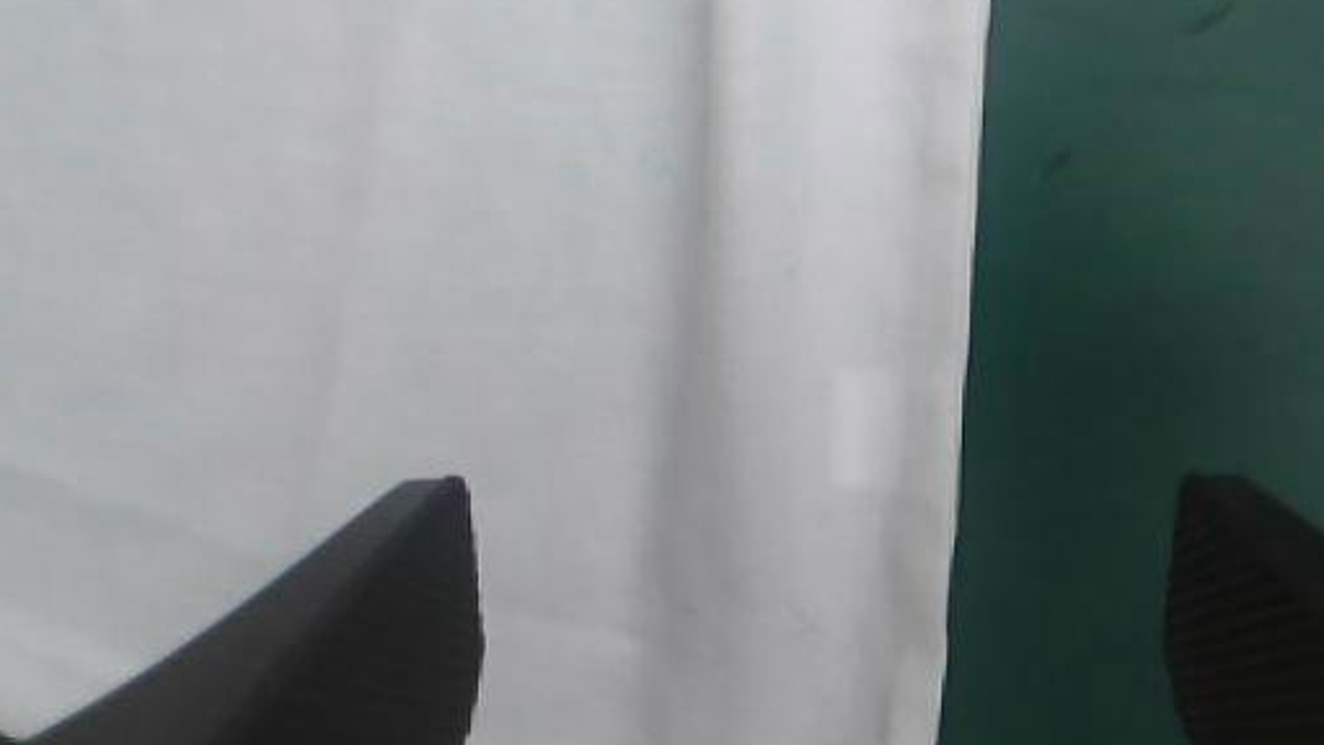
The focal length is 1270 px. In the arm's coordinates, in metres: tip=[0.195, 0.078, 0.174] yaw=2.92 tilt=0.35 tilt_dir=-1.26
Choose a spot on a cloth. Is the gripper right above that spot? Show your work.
Cloth: at (477, 47)
Going straight down, the gripper lands at: (909, 391)
Error right in the picture ~ -0.077 m
Error up in the picture ~ 0.058 m
Picture right, in the arm's axes = (cos(yaw), sin(yaw)) = (cos(2.92), sin(2.92)) = (-0.976, 0.220)
Picture up, in the arm's axes = (-sin(yaw), cos(yaw)) = (-0.220, -0.976)
Move = error right * picture right + error up * picture up = -0.077 * (-0.976, 0.220) + 0.058 * (-0.220, -0.976) = (0.062, -0.074) m
New position = tip + move = (0.195, 0.078) + (0.062, -0.074) = (0.257, 0.004) m
Distance to move = sqrt(0.062**2 + (-0.074)**2) = 0.097 m
Lined up (within 0.02 m)? 0.097 >= 0.02, so no
